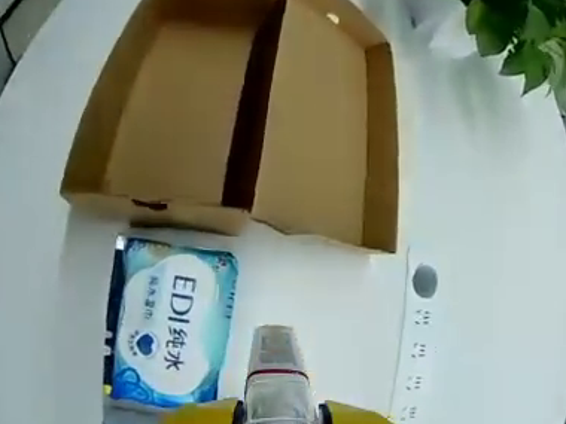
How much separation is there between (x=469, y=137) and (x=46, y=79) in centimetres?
62.8

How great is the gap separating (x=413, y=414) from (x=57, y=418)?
16.79 inches

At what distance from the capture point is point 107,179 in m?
0.29

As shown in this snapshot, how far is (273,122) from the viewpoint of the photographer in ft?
0.83

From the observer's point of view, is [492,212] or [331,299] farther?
[492,212]

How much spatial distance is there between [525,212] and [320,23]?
0.47 meters

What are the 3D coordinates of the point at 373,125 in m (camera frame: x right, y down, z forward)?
(0.109, -0.108, 0.365)

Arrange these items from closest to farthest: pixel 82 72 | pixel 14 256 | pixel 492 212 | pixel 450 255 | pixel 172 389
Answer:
pixel 172 389, pixel 14 256, pixel 82 72, pixel 450 255, pixel 492 212

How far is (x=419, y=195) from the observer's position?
0.39 metres

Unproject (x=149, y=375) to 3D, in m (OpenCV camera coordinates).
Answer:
(-0.102, 0.121, 0.199)

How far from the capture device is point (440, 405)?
326 millimetres

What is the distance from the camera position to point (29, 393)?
21.0cm

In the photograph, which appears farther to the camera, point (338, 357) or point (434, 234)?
point (434, 234)

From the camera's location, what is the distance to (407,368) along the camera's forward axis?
0.33 metres

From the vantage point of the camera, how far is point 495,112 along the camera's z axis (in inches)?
19.54

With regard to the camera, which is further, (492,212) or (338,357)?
(492,212)

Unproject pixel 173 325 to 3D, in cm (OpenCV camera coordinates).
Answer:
(-8.4, 8.4, 21.6)

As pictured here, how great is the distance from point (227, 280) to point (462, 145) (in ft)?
1.36

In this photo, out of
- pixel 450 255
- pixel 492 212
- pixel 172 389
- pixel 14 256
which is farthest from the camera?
pixel 492 212

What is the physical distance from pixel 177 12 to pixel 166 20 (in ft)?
0.06

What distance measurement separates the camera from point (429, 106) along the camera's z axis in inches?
17.12

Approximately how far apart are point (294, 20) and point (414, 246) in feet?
0.99

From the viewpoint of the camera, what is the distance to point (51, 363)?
0.751 ft
